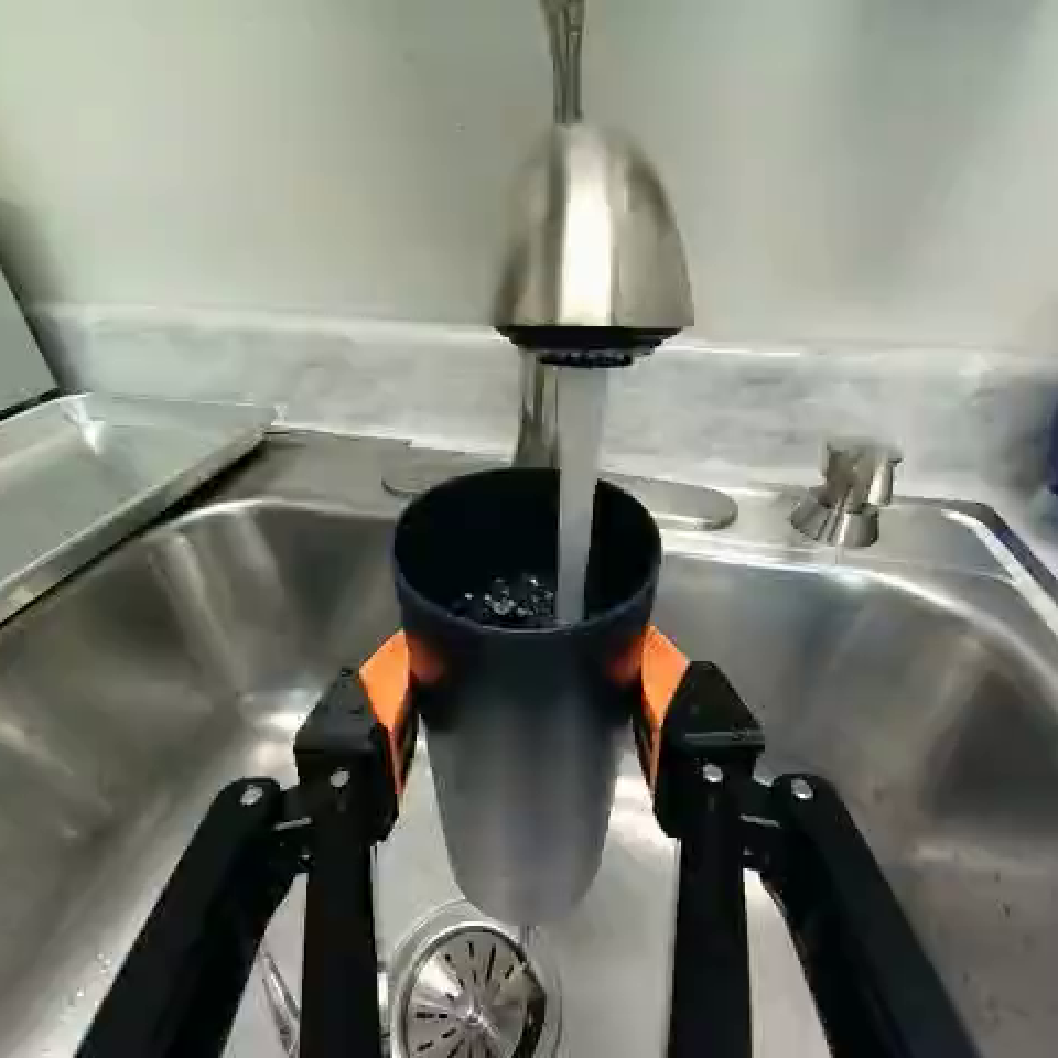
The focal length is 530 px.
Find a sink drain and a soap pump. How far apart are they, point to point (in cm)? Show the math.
Sink drain: pixel (466, 992), depth ≈ 32.5 cm
Soap pump: pixel (845, 490), depth ≈ 33.0 cm
Difference in the image plane ≈ 39.3 cm
Depth difference = 33.0 - 32.5 = 0.5 cm
Straight-line distance = √(difference in the image plane² + depth difference²) = √(39.3² + 0.5²) = 39.3 cm
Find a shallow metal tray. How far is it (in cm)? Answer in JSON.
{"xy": [5, 525], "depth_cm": 36.9}
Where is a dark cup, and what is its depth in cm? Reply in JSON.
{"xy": [521, 761], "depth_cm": 13.1}
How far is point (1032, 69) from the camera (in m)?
0.287
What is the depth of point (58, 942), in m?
0.315
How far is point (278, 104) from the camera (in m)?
0.379
